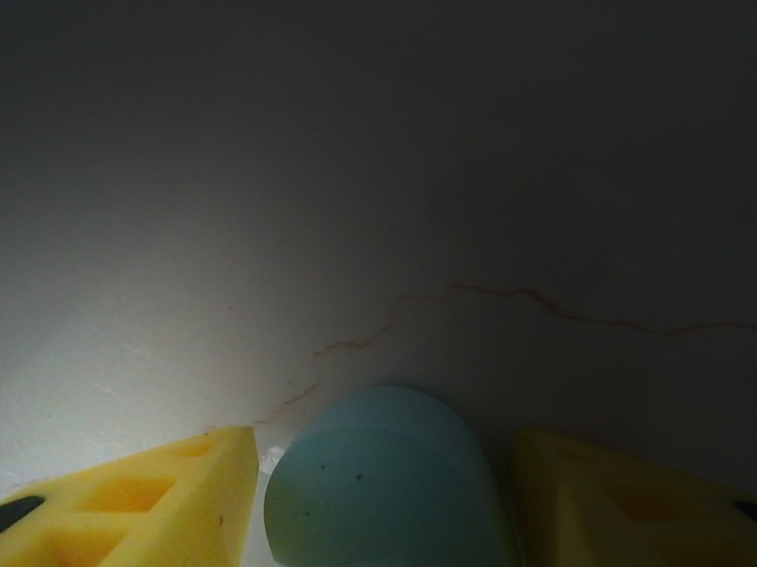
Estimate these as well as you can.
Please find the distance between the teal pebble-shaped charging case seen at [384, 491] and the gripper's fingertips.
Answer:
My estimate: 1.0 inches.
